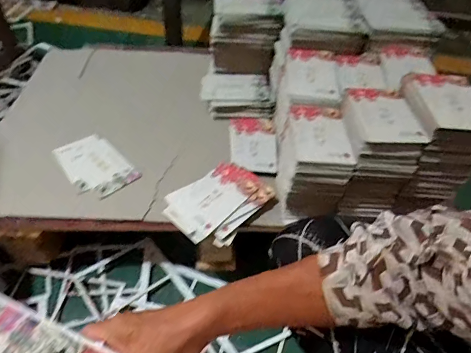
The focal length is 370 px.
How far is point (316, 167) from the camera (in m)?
0.601
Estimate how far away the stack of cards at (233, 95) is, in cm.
85.8
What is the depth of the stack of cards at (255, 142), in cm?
77.4
